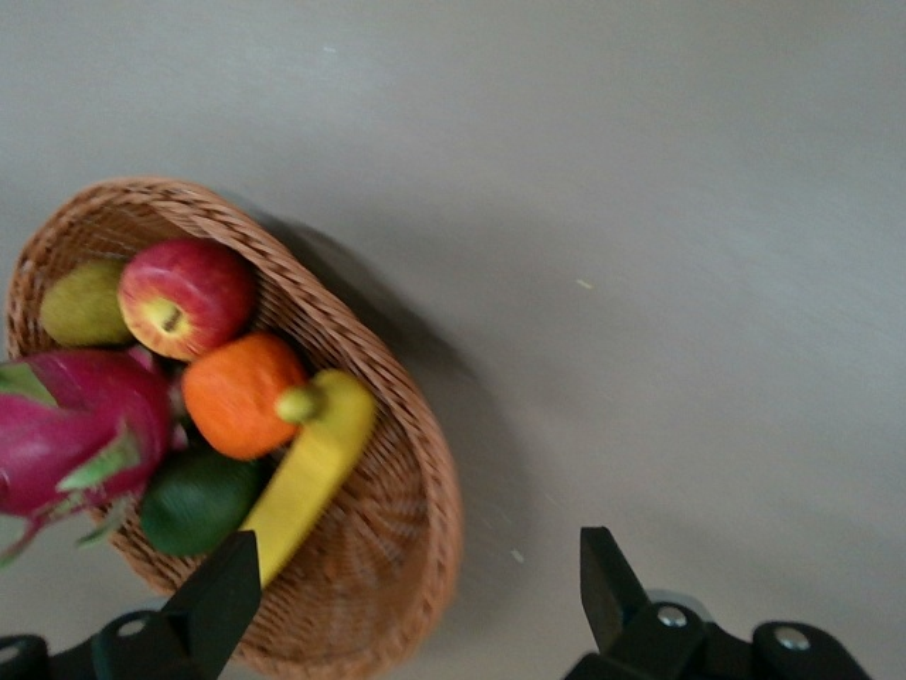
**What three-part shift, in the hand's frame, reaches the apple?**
Left 5.5 inches, then up 2.8 inches, then forward 6.1 inches.

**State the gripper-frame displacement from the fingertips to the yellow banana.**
Left 2.1 inches, then up 0.3 inches, then forward 5.3 inches.

